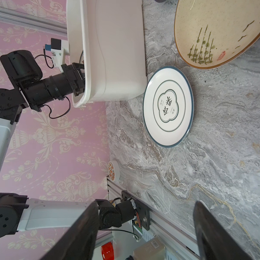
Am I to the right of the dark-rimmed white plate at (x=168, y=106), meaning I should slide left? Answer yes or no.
No
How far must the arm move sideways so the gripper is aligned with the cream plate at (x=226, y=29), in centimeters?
Laterally, the cream plate at (x=226, y=29) lies away from the gripper tips by 13.1 centimeters right.
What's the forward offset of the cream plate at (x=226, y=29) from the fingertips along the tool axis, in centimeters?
The fingertips would draw level with the cream plate at (x=226, y=29) after a forward move of 21.6 centimeters.
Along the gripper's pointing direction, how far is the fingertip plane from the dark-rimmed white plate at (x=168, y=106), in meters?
Along the gripper's pointing direction, the dark-rimmed white plate at (x=168, y=106) lies ahead of the fingertips by 0.281 meters.
